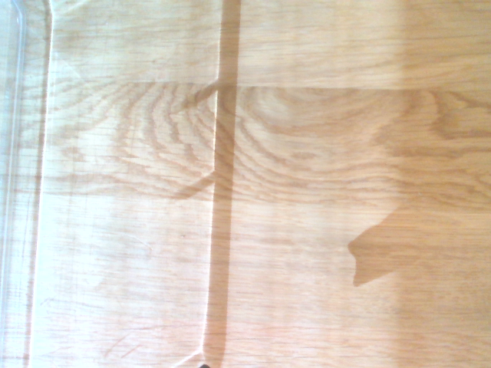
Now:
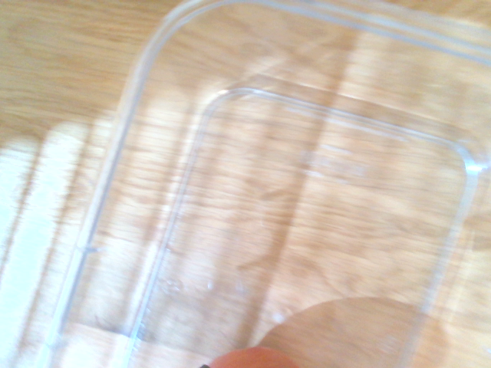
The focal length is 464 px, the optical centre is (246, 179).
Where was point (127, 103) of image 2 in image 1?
out of view
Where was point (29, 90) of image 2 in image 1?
out of view
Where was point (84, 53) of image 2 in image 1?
out of view
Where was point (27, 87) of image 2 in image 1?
out of view
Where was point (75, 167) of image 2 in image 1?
out of view
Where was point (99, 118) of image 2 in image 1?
out of view
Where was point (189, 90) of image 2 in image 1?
out of view
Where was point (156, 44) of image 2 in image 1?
out of view
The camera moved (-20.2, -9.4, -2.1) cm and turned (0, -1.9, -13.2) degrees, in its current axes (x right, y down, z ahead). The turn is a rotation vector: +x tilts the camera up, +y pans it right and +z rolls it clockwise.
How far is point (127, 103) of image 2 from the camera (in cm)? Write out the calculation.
Same point in image 1: out of view, so can't triangulate
Depth by eye: about 25.2 cm
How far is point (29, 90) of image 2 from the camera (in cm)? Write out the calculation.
Same point in image 1: out of view, so can't triangulate
Depth by eye: about 25.3 cm
